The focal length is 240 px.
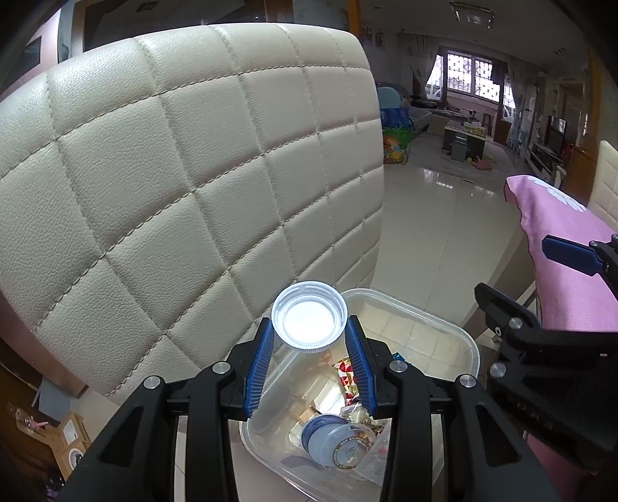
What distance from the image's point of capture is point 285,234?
202mm

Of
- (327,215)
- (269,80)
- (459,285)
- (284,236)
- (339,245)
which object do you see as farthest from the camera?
(459,285)

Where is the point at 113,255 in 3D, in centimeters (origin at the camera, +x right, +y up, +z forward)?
(-9.6, 0.4, 8.8)

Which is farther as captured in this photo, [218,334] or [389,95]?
[389,95]

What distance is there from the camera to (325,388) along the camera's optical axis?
374mm

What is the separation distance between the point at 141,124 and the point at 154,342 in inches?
4.83

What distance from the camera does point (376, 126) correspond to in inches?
9.70

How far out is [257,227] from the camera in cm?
17.4

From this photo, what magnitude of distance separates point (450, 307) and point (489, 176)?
2168 mm

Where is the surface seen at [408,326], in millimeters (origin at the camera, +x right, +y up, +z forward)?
(144, -93, 311)

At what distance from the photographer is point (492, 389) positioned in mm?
61

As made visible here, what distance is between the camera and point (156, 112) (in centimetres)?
8.8

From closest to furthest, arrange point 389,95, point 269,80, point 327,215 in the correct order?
point 269,80, point 327,215, point 389,95

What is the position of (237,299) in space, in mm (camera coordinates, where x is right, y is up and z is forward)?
(-54, -28, 175)

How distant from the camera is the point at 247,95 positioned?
130 mm

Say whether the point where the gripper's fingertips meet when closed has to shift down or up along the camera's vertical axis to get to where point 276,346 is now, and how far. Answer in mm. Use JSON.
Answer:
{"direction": "down", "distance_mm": 57}

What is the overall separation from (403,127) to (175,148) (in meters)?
2.47

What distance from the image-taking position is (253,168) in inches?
6.10

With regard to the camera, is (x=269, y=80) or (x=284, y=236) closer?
(x=269, y=80)

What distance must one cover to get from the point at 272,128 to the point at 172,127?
0.08 metres

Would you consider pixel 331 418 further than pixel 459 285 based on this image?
No

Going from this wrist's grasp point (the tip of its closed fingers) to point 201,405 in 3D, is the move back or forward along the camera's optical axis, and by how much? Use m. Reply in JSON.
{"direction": "back", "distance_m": 0.075}

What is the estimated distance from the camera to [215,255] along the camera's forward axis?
0.486 feet

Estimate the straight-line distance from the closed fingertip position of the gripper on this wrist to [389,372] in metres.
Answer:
0.06

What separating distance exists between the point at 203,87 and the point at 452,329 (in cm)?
36.2

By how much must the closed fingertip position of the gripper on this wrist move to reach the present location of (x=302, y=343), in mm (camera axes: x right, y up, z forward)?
(-3, -7, -12)

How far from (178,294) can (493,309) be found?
0.18 meters
